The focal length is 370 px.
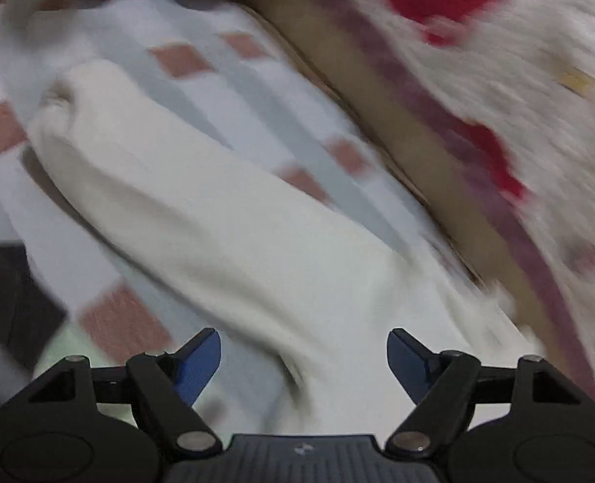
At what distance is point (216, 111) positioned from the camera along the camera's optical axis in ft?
1.420

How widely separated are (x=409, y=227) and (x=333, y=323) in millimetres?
256

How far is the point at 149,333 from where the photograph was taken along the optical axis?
0.276 metres

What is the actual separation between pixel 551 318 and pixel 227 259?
1.948 ft

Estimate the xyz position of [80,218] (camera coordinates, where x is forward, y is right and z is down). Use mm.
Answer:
(281, -190, -21)

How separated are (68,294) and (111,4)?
17.24 inches

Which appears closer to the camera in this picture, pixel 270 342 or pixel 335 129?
pixel 270 342

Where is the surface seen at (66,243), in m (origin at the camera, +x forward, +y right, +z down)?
(0.264, -0.194, 0.000)

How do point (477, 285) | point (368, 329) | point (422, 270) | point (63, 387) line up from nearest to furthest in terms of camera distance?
point (63, 387) → point (368, 329) → point (422, 270) → point (477, 285)

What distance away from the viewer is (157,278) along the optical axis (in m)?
0.301

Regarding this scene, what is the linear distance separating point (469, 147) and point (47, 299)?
1.863 ft

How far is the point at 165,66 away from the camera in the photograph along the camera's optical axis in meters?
0.418

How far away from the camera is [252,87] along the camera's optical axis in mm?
493

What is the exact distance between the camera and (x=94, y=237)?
0.283 meters

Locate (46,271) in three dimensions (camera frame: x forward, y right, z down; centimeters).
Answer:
(24.3, -20.0, 2.2)

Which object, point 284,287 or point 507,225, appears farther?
point 507,225

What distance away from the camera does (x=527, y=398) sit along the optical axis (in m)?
0.067

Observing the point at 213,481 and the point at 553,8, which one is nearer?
the point at 213,481

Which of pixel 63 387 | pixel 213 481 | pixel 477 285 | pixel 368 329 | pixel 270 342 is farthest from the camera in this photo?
pixel 477 285

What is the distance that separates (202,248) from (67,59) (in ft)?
0.985

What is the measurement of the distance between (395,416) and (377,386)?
0.134 ft

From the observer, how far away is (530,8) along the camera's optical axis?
36.2 centimetres

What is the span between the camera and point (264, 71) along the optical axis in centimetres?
52.9
